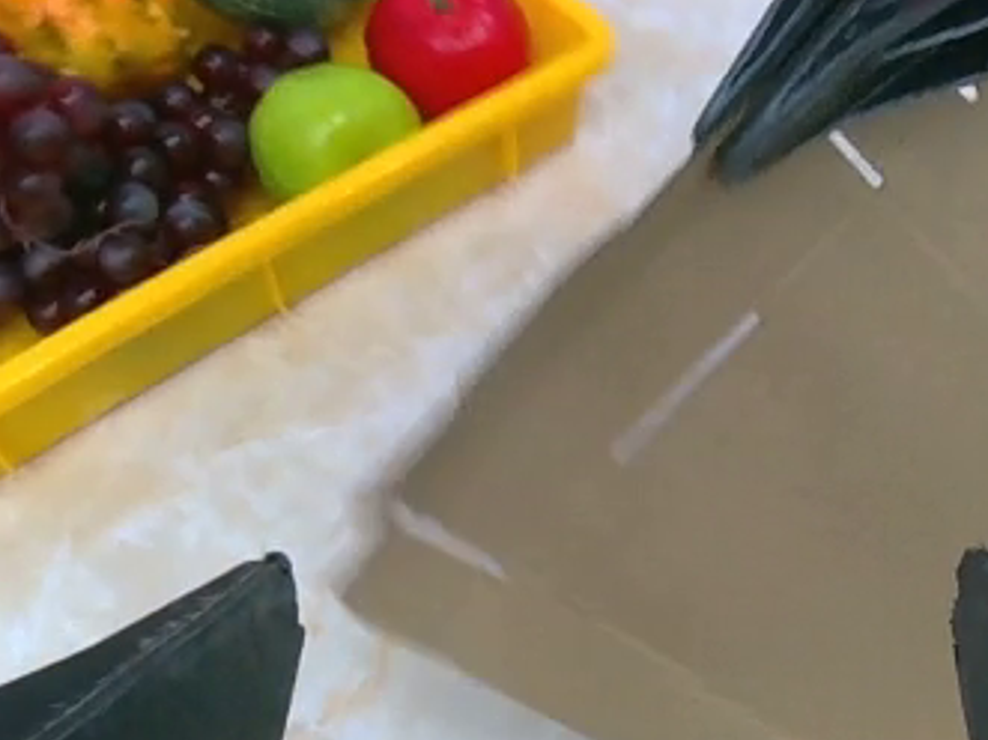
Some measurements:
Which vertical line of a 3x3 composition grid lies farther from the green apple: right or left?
right
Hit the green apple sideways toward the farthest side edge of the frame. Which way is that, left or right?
right
